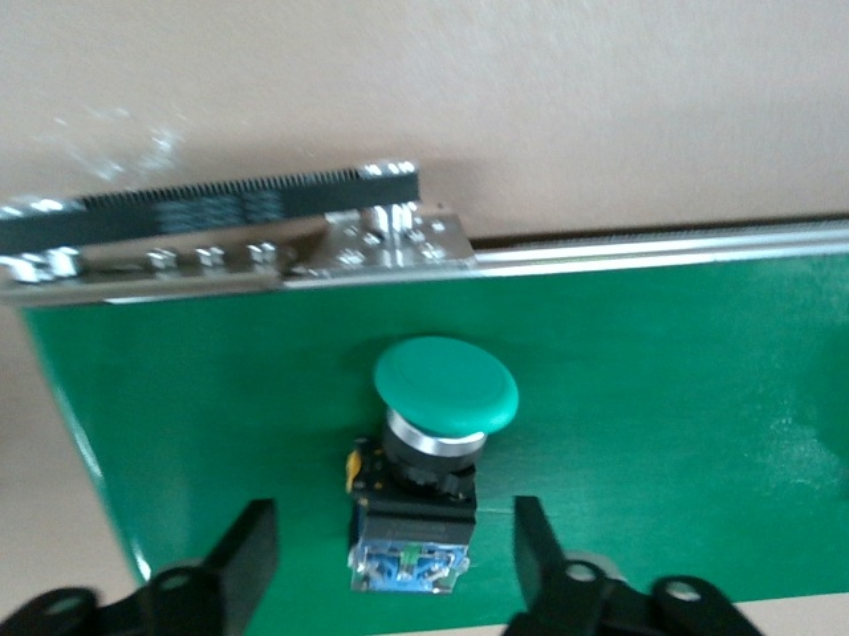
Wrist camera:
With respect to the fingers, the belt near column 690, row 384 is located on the right.
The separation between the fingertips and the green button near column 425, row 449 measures 3.2 centimetres.
